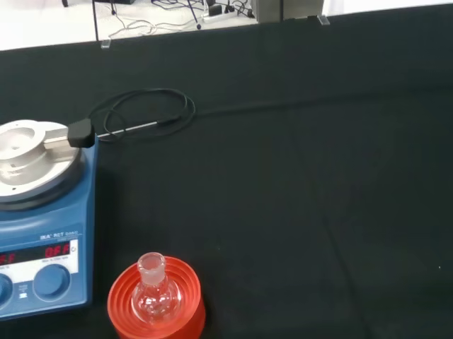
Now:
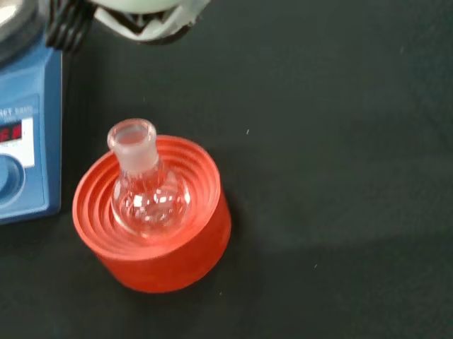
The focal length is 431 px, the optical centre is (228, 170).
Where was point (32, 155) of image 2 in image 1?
[76, 265]
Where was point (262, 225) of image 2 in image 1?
[225, 317]
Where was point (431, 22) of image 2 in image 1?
[343, 175]
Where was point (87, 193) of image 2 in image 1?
[116, 294]
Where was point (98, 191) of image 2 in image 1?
[122, 292]
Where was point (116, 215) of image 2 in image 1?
[134, 309]
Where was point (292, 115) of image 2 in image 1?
[249, 238]
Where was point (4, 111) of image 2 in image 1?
[58, 234]
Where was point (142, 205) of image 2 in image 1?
[151, 304]
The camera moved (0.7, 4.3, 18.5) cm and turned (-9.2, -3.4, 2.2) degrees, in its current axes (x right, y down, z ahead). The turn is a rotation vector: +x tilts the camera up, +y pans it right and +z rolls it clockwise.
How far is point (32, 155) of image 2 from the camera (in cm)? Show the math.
In image 1: (76, 265)
Lens distortion: small
Corrected for the turn = (76, 265) rotated by (9.2, 3.4, -2.2) degrees = (110, 198)
Parallax in x = 110 − 32 = 78 px
Pixels from centre = 110 − 228 = -118 px
Depth = (focal length × move right − pixels from centre × move ahead) ÷ parallax = (431 × 0.7 − (-118) × 18.5) ÷ 78 = (301.7 − (-2183)) ÷ 78 = 2484.7 ÷ 78 = 31.9 cm
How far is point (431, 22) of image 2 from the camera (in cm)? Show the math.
In image 1: (343, 175)
Lens distortion: small
Corrected for the turn = (343, 175) rotated by (9.2, 3.4, -2.2) degrees = (371, 100)
Parallax in y = 100 − 22 = 78 px
Pixels from centre = 100 − 170 = -70 px
Depth = (focal length × move down − pixels from centre × move ahead) ÷ parallax = (431 × 4.3 − (-70) × 18.5) ÷ 78 = (1853.3 − (-1295)) ÷ 78 = 3148.3 ÷ 78 = 40.4 cm
